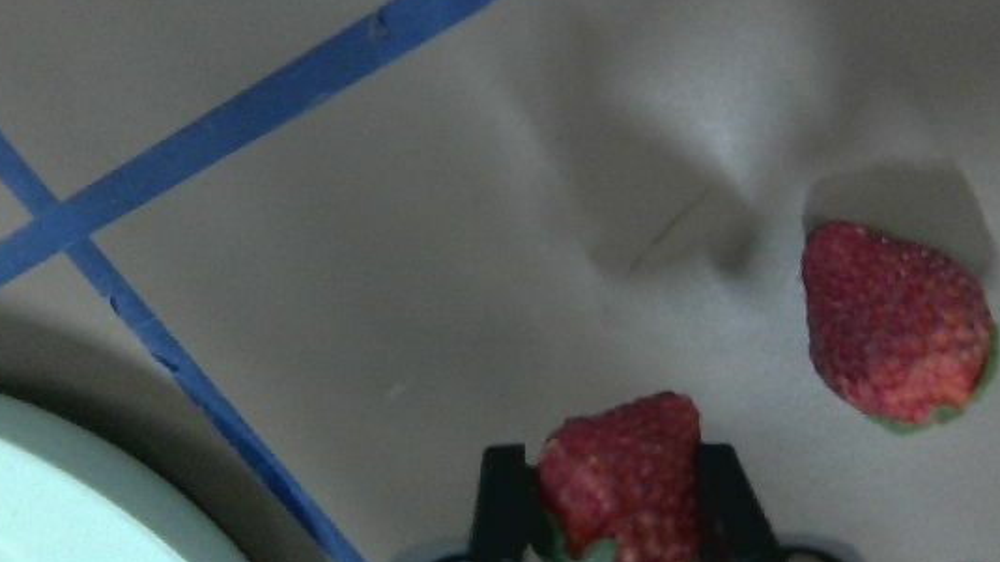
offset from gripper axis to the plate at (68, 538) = left 149 millimetres, down 52 millimetres
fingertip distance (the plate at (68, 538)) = 178 millimetres
